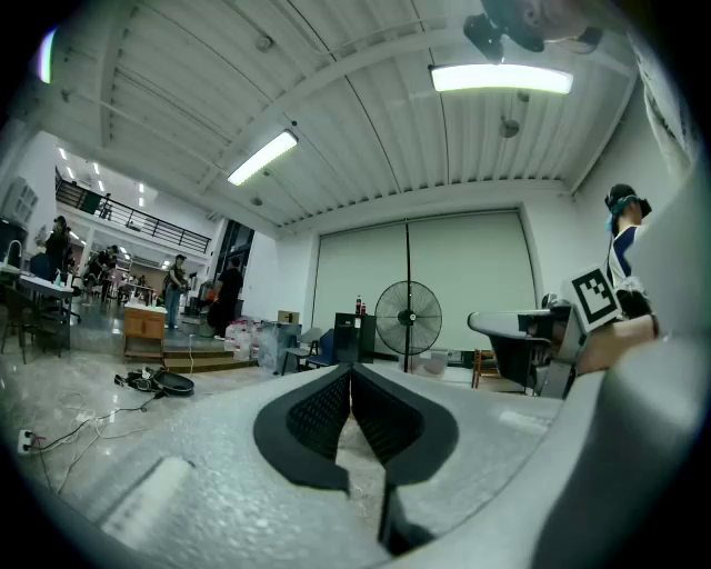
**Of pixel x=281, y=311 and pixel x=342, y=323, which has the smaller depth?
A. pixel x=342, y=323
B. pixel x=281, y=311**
A. pixel x=342, y=323

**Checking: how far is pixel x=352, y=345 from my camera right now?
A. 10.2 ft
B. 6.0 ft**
B. 6.0 ft

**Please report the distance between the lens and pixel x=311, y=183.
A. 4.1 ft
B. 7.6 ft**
B. 7.6 ft

